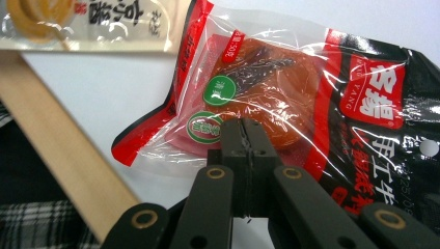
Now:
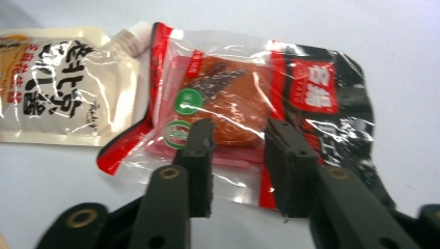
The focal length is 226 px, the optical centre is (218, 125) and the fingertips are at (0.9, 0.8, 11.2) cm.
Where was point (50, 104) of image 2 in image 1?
[114, 13]
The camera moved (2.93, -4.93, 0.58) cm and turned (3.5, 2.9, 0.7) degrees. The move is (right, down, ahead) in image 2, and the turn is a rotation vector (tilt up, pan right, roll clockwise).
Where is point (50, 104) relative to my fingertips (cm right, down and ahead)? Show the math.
Same point in image 1: (114, 13)
Lens distortion: small
With the camera's turn undone = (114, 13) rotated by (-3.5, -2.9, -0.7) degrees = (102, 29)
Shift in y = 29 − 104 = -75 px
Pixels from centre = 29 − 125 = -96 px
Depth = (focal length × move down − pixels from centre × move ahead) / shift = (226 × (-4.93) − (-96) × 0.58) / (-75) = (-1114.18 − (-55.68)) / (-75) = -1058.5 / (-75) = 14.1 cm
Right of the camera ≈ -10.7 cm
Down from the camera ≈ -1.3 cm
From the fingertips = (right, down, depth) − fingertips = (-10.7, -1.3, 14.1) − (0.9, 0.8, 11.2) = (-11.6, -2.1, 2.9) cm
If I closed now, would that point be between the fingertips? no
